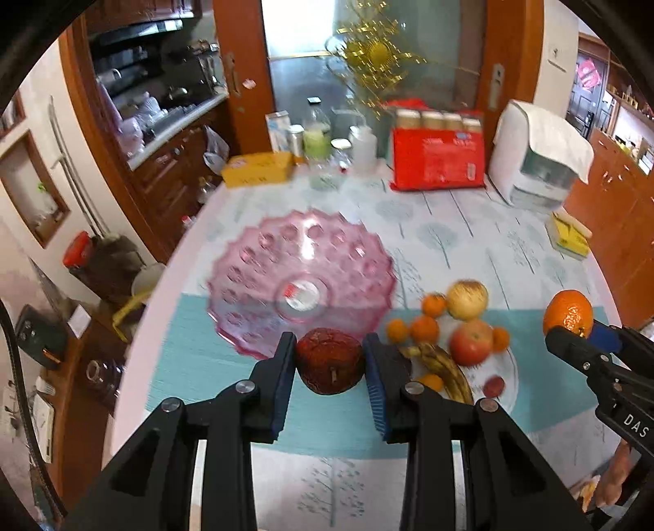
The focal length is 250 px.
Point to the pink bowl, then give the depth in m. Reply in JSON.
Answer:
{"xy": [300, 282], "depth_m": 0.428}

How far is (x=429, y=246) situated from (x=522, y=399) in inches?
13.38

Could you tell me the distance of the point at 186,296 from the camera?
42.5 centimetres

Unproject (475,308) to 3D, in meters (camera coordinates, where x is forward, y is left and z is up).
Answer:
(0.331, -0.226, -0.047)

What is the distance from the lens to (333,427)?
0.289 meters

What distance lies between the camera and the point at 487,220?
1.689 ft

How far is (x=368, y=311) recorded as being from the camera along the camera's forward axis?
34.0 centimetres

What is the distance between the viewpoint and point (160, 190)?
46.28 inches

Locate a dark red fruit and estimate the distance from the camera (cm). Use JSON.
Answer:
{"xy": [330, 360], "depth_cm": 10.0}

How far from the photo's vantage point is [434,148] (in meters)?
0.498

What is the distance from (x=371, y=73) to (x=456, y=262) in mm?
543

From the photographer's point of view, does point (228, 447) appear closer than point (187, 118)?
Yes

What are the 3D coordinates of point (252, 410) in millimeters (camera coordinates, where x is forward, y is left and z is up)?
(69, 23, -42)

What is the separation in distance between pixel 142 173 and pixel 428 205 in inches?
53.44

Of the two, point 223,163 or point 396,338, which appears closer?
point 396,338

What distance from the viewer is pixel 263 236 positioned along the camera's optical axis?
1.423 feet

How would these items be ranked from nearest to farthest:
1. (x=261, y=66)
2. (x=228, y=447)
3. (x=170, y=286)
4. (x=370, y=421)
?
(x=228, y=447)
(x=370, y=421)
(x=170, y=286)
(x=261, y=66)

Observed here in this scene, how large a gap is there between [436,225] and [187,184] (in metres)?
1.570

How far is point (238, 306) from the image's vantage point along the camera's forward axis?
367 millimetres
